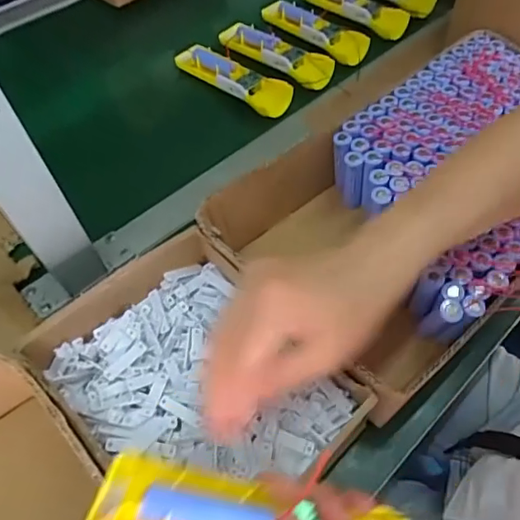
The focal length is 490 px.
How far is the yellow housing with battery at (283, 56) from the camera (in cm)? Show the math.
Edges: (226, 29), (331, 80)
Real size ~ 14.8 cm
Size in pixels = sqrt((331 - 226)**2 + (80 - 29)**2) = 117 px
Distance from the camera = focal length * real size / size in pixels = 490 * 14.8 / 117 = 62.0 cm
